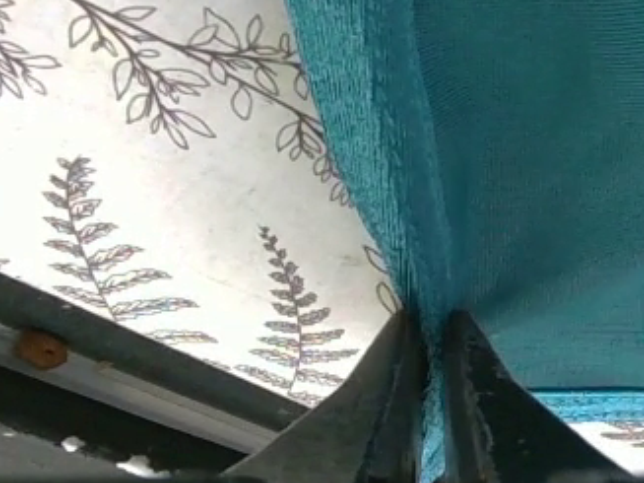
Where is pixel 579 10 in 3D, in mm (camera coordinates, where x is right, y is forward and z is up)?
(33, 107, 30)

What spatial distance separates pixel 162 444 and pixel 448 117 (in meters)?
0.10

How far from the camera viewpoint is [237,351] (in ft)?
0.51

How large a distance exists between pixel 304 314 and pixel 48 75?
57 mm

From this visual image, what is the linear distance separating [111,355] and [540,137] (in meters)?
0.09

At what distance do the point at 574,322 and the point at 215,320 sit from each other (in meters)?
0.06

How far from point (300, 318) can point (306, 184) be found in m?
0.03

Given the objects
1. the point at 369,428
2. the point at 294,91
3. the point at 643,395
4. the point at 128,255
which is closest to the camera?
the point at 369,428

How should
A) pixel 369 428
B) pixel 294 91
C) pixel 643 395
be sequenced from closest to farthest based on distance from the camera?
1. pixel 369 428
2. pixel 294 91
3. pixel 643 395

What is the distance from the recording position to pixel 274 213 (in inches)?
5.11

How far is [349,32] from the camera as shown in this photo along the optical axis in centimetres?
10.5

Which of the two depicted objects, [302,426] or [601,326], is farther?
[601,326]

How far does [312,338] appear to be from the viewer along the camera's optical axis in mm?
151

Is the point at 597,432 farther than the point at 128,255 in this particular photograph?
Yes

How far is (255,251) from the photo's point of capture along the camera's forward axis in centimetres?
13.6

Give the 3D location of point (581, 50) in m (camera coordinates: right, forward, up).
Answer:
(0.035, 0.111, 0.026)

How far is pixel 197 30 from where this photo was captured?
108 millimetres

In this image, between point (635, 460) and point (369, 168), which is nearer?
point (369, 168)

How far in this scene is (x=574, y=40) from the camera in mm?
109

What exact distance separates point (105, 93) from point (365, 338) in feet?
0.20

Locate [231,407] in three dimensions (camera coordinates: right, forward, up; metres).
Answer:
(-0.017, 0.171, -0.032)

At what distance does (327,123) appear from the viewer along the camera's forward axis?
0.12 metres

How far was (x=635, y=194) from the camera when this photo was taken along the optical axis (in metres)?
0.13
